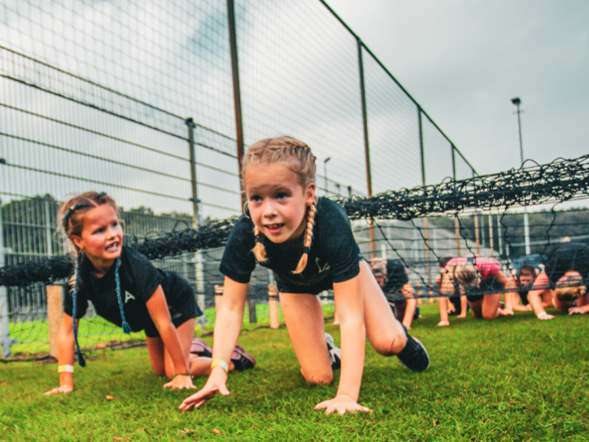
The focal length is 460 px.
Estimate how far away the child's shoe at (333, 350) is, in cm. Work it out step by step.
Edges: (326, 332), (335, 369)
True span across the line of sight ≈ 26.2 cm
Apparent span = sqrt((335 - 326)^2 + (369 - 332)^2) = 38 px
Distance from the camera = focal length * true span / apparent span = 460 * 26.2 / 38 = 317.2 cm
